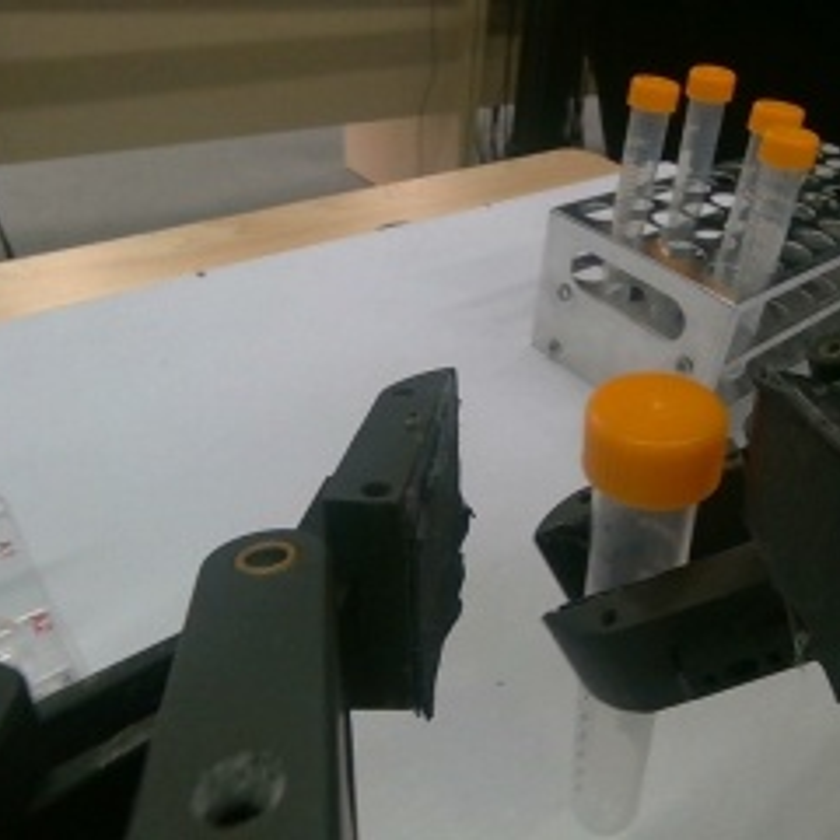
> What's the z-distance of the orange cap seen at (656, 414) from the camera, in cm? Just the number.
9.3
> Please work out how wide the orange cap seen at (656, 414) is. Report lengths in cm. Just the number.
1.6
